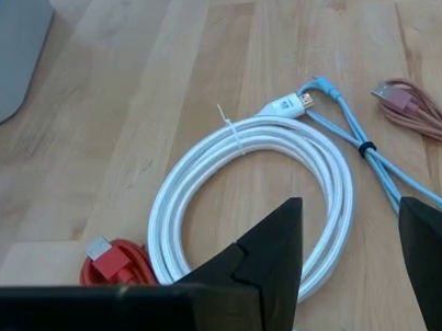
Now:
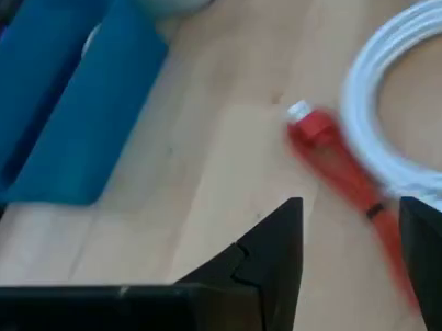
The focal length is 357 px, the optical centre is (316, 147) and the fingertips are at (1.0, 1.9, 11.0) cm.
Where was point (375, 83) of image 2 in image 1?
[184, 207]
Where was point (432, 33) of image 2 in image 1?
[238, 154]
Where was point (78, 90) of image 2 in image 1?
out of view
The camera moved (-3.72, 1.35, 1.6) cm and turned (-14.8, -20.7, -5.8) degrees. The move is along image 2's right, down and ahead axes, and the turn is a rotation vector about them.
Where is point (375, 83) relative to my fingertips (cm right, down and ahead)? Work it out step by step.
In image 1: (184, 207)
Lens distortion: small
Without the rotation = (184, 207) rotated by (14.8, 20.7, 5.8) degrees = (319, 106)
Parallax in x = 319 - 375 = -56 px
Pixels from centre = 319 - 316 = 3 px
Depth = (focal length · move right - pixels from centre · move ahead) / parallax = (357 · (-3.72) - 3 · 1.6) / (-56) = (-1328.04 - 4.8) / (-56) = -1332.84 / (-56) = 23.8 cm
Right of the camera = (x - centre x) · depth / focal length = (375 - 316) · 23.8 / 357 = 3.9 cm
Down from the camera = (y - centre y) · depth / focal length = (83 - 147) · 23.8 / 357 = -4.3 cm
Offset = (right, down, depth) - fingertips = (3.9, -4.3, 23.8) - (1.0, 1.9, 11.0) = (2.9, -6.2, 12.8) cm
Between the fingers? no
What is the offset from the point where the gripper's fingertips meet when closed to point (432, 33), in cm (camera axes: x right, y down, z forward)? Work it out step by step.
In image 1: (238, 154)
Lens distortion: small
Without the rotation = (238, 154) rotated by (14.8, 20.7, 5.8) degrees = (373, 58)
Parallax in x = 373 - 432 = -59 px
Pixels from centre = 373 - 316 = 57 px
Depth = (focal length · move right - pixels from centre · move ahead) / parallax = (357 · (-3.72) - 57 · 1.6) / (-59) = (-1328.04 - 91.2) / (-59) = -1419.24 / (-59) = 24.1 cm
Right of the camera = (x - centre x) · depth / focal length = (432 - 316) · 24.1 / 357 = 7.8 cm
Down from the camera = (y - centre y) · depth / focal length = (33 - 147) · 24.1 / 357 = -7.7 cm
Offset = (right, down, depth) - fingertips = (7.8, -7.7, 24.1) - (1.0, 1.9, 11.0) = (6.8, -9.6, 13.1) cm
Between the fingers? no
